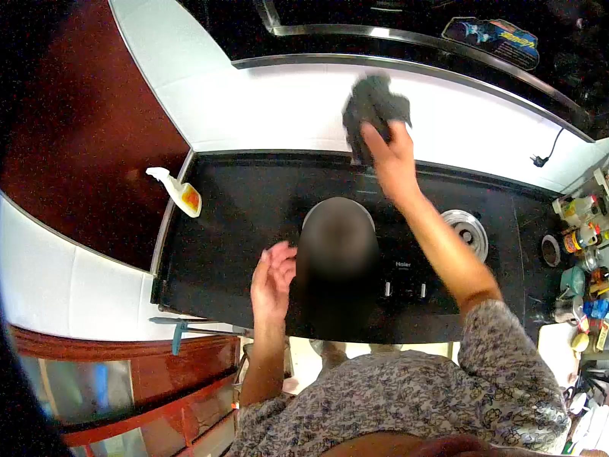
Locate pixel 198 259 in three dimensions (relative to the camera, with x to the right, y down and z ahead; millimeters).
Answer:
(-389, 106, 776)

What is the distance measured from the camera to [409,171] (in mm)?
273

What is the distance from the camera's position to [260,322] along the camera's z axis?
36.1 centimetres

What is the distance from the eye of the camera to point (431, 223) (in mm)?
284

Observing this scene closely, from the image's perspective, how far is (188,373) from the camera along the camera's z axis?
78.4 centimetres

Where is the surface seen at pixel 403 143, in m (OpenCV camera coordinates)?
(0.119, -0.107, 0.259)

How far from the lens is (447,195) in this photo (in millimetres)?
764

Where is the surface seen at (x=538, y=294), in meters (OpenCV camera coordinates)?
(0.856, 0.256, 0.515)

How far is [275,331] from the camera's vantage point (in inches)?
14.24

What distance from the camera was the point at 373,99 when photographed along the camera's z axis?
0.263 m

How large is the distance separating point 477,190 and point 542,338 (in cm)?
65.4

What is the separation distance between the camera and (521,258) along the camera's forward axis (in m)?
0.588

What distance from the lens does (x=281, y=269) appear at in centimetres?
43.4
